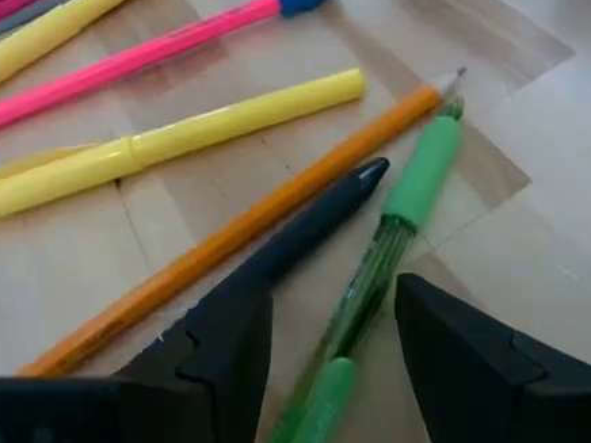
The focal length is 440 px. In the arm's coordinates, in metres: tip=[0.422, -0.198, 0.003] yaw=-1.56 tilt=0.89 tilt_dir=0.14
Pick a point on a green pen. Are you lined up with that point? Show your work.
Green pen: pixel (382, 245)
Spot straight below the gripper: (339, 302)
Error right in the picture ≈ 0.012 m
Error up in the picture ≈ 0.015 m
Picture right, in the arm's axes = (cos(yaw), sin(yaw)) = (cos(-1.56), sin(-1.56)) = (0.011, -1.000)
Picture up, in the arm's axes = (-sin(yaw), cos(yaw)) = (1.000, 0.011)
Move = error right * picture right + error up * picture up = 0.012 * (0.011, -1.000) + 0.015 * (1.000, 0.011) = (0.015, -0.012) m
Target = tip + move = (0.422, -0.198) + (0.015, -0.012) = (0.437, -0.210) m
Distance to move = sqrt(0.015^2 + (-0.012)^2) = 0.019 m
Lined up (within 0.02 m)? 0.019 < 0.02, so yes
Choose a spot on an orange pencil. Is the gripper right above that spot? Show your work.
Orange pencil: pixel (255, 224)
Spot straight below the gripper: (339, 302)
Error right in the picture ≈ -0.023 m
Error up in the picture ≈ 0.024 m
Picture right, in the arm's axes = (cos(yaw), sin(yaw)) = (cos(-1.56), sin(-1.56)) = (0.011, -1.000)
Picture up, in the arm's axes = (-sin(yaw), cos(yaw)) = (1.000, 0.011)
Move = error right * picture right + error up * picture up = -0.023 * (0.011, -1.000) + 0.024 * (1.000, 0.011) = (0.024, 0.023) m
Target = tip + move = (0.422, -0.198) + (0.024, 0.023) = (0.446, -0.175) m
Distance to move = sqrt(0.024^2 + 0.023^2) = 0.033 m
Lined up (within 0.02 m)? 0.033 >= 0.02, so no
